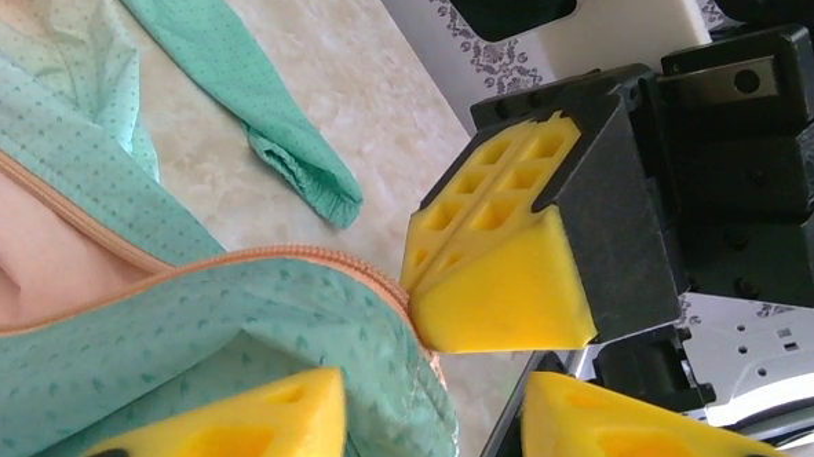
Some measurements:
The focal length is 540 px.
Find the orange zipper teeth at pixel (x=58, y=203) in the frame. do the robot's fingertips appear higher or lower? Lower
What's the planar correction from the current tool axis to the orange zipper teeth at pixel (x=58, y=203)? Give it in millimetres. Left: 167 mm and down: 33 mm
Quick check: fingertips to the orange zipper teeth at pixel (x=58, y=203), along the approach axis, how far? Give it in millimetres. Approximately 142 mm
